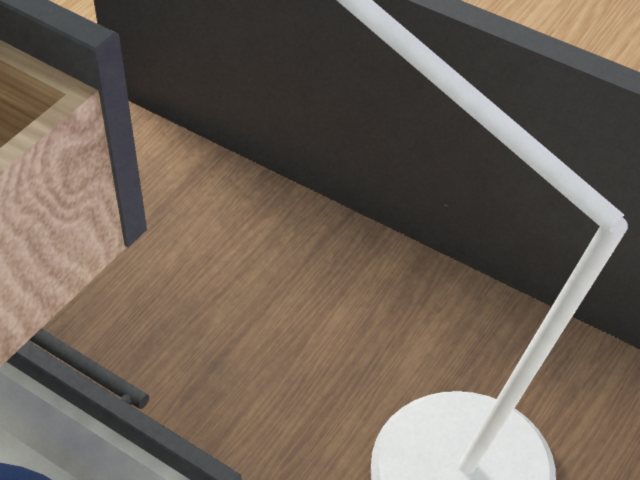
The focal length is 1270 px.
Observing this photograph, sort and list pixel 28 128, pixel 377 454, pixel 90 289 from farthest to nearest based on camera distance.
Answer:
pixel 90 289, pixel 377 454, pixel 28 128

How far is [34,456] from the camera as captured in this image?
869mm

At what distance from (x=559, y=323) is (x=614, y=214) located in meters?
0.09

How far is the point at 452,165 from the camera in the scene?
95.3 centimetres

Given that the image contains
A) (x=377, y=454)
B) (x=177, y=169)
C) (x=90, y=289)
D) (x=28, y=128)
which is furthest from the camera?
(x=177, y=169)

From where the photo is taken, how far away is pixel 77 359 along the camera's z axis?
854mm

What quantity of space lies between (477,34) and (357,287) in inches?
9.19

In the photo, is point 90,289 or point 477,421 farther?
point 90,289

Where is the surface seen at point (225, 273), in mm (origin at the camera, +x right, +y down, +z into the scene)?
(-74, 26, 997)

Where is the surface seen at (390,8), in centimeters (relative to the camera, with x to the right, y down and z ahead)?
(4.9, -16.1, 88.4)

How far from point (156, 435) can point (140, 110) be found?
430mm

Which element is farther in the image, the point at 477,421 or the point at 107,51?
the point at 477,421

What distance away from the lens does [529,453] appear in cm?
87.0

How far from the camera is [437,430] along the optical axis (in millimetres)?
881

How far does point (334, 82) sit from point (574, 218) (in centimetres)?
20.8

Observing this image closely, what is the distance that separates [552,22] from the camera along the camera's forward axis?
241.8cm

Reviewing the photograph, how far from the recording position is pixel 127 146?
0.48m

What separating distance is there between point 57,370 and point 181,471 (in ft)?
0.34

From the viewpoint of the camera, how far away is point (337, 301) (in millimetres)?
979

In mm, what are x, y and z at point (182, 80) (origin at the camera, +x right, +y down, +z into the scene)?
(-116, -135, 1078)

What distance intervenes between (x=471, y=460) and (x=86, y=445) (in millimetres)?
251

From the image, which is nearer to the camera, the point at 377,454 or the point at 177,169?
the point at 377,454

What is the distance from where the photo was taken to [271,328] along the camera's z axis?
3.154 ft
